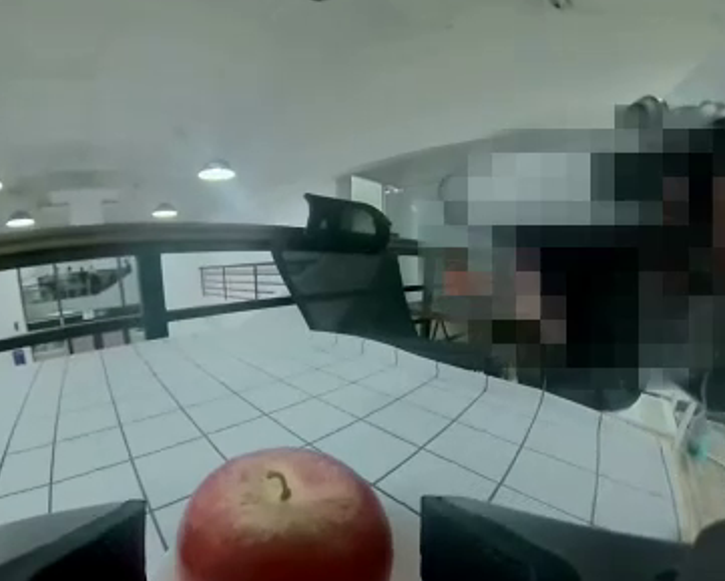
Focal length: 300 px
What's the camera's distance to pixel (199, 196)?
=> 5.53 metres
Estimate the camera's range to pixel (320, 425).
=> 0.26 metres
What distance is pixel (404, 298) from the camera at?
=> 1.10 metres
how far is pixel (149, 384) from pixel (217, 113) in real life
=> 5.00 metres
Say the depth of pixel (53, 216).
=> 3.72 metres
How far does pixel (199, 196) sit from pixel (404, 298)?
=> 5.89 metres
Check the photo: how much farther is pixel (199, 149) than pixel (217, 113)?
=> 0.78 metres
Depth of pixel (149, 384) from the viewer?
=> 0.31 metres
